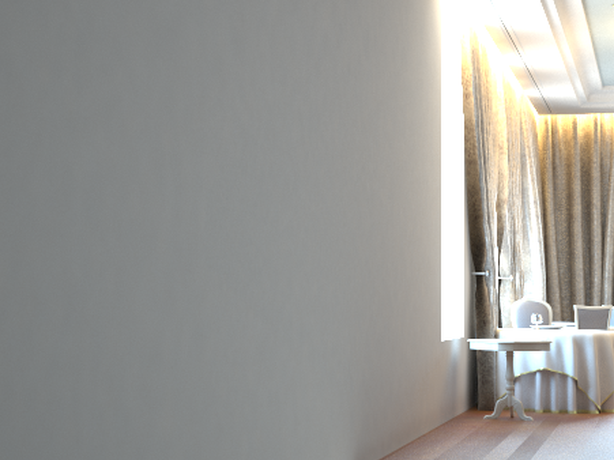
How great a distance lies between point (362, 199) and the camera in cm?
830

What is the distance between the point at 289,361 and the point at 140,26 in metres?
2.51

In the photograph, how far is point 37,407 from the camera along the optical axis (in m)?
3.94

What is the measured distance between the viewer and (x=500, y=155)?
15.0m

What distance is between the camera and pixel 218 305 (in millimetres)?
5549

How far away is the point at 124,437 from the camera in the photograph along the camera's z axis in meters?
4.58

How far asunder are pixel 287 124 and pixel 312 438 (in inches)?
72.7

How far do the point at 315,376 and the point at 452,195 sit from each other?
5.95 metres

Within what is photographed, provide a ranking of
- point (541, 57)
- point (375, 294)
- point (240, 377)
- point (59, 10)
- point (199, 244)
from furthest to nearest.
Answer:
point (541, 57)
point (375, 294)
point (240, 377)
point (199, 244)
point (59, 10)

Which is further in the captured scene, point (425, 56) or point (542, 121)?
point (542, 121)

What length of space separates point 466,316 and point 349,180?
523 centimetres

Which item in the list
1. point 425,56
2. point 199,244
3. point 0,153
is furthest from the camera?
point 425,56

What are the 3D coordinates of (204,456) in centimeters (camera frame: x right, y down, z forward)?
(-45, 100, 539)

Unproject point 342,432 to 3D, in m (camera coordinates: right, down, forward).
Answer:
(0.23, 1.28, 7.73)

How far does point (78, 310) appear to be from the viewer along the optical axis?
4.21m

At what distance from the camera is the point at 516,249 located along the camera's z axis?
15462 mm

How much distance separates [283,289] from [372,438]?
7.84 ft

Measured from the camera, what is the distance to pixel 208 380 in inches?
214

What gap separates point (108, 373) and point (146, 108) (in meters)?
1.05

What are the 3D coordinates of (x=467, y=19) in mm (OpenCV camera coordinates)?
(1677, -2194, 12479)

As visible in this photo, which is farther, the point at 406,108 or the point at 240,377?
the point at 406,108

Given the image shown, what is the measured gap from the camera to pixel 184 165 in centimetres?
515
